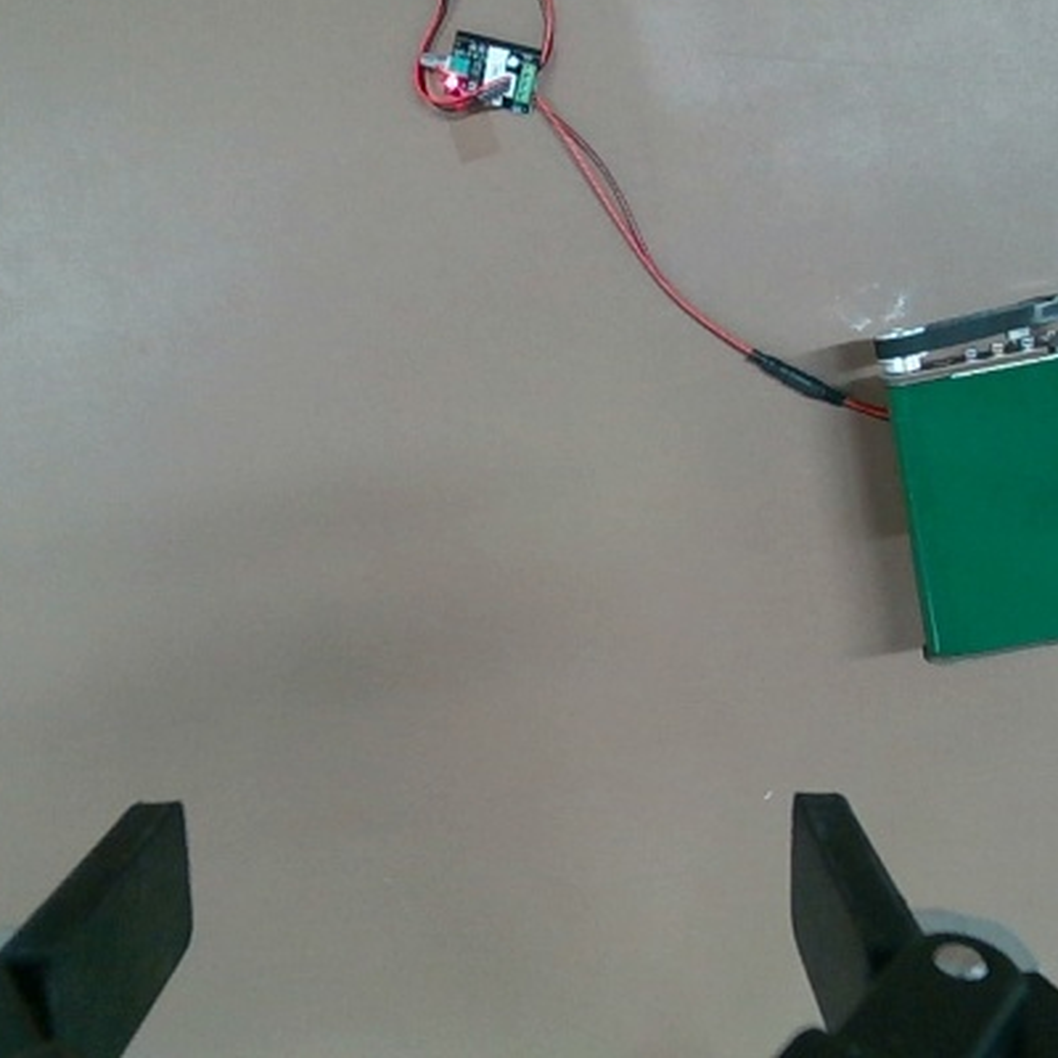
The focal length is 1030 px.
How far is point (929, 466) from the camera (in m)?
0.53
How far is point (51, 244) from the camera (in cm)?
60.5
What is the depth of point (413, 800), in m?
0.65
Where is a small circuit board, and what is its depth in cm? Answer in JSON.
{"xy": [490, 67], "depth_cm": 56.3}
